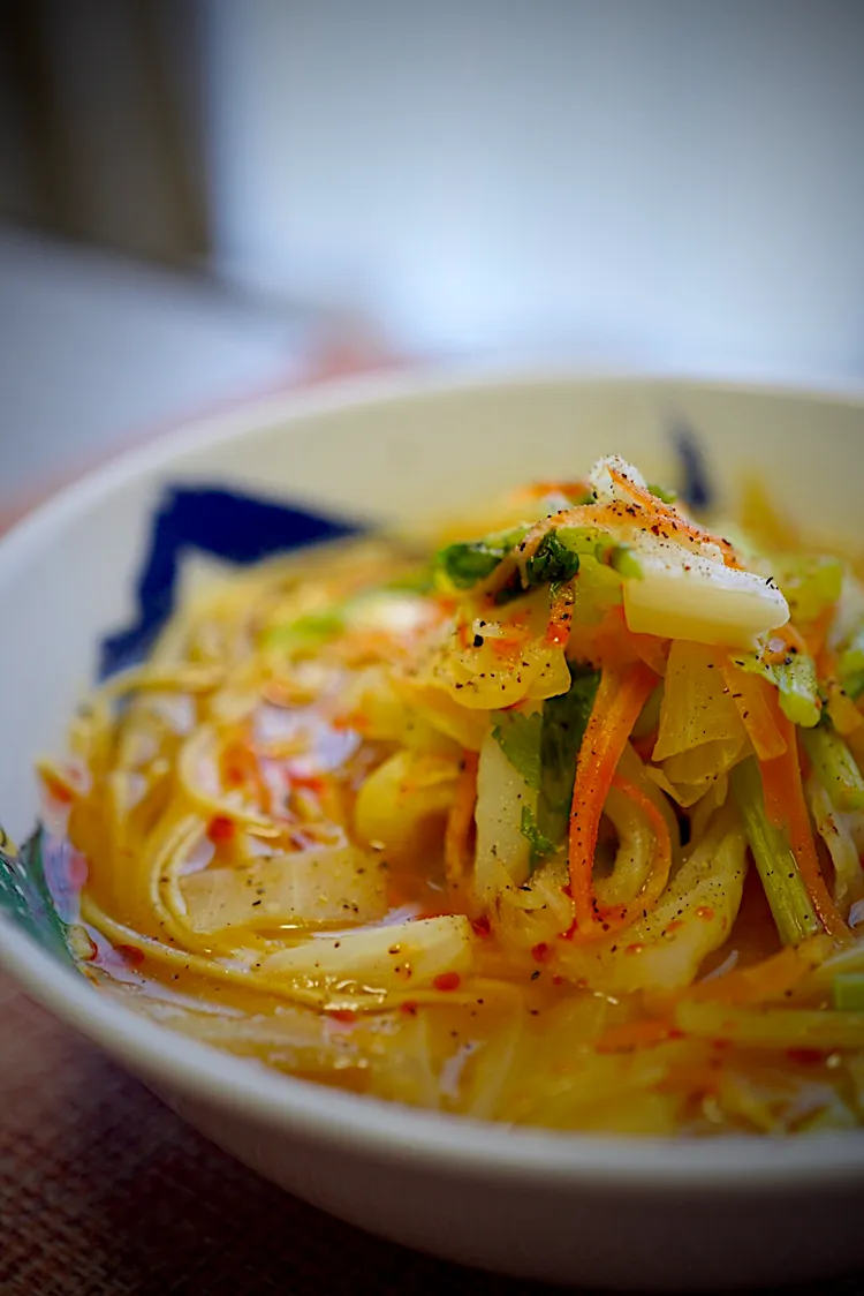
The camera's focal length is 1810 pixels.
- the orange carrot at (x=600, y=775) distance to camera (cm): 30.8
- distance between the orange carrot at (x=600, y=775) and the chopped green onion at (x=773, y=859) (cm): 3.4
